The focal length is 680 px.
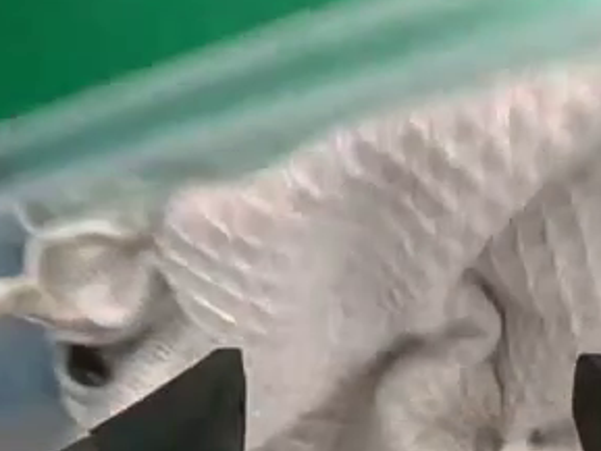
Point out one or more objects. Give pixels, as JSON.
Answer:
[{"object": "light waffle towel", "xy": [552, 302]}]

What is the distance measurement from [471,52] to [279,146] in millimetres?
81

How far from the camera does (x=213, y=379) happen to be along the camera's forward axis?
9.2cm

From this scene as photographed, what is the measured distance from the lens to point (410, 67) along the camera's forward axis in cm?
25.1

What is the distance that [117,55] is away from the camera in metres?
0.294

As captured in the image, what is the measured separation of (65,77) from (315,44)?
0.117 m

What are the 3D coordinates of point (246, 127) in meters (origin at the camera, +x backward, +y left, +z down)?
(-0.277, 0.021, -0.039)

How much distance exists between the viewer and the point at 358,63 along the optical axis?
258 millimetres

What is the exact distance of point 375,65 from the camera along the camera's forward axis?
25.6cm

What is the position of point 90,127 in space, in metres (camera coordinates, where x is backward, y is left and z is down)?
(-0.304, 0.092, -0.043)

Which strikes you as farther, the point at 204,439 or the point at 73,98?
the point at 73,98

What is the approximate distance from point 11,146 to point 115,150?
0.182ft

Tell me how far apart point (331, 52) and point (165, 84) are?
74 millimetres

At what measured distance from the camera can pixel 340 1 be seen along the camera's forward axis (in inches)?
10.12

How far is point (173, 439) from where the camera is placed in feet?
0.242

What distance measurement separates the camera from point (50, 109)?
12.19 inches

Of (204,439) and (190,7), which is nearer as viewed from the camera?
(204,439)
